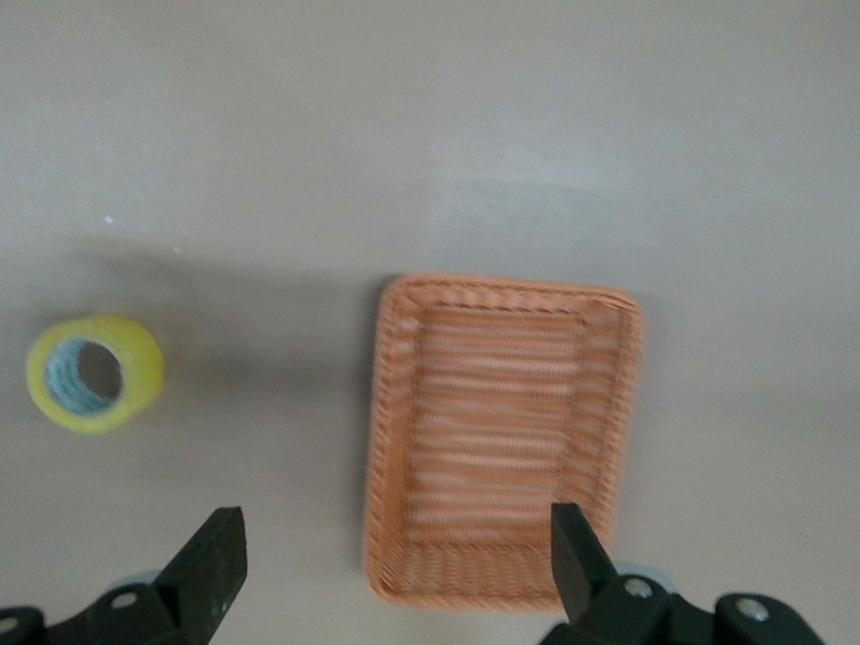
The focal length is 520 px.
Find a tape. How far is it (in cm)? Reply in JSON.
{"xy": [94, 397], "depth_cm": 53.2}
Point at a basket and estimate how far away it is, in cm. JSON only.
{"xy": [503, 376], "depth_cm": 54.8}
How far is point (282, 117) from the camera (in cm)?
50.1
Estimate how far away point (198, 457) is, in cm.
55.6
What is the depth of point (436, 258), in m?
0.528
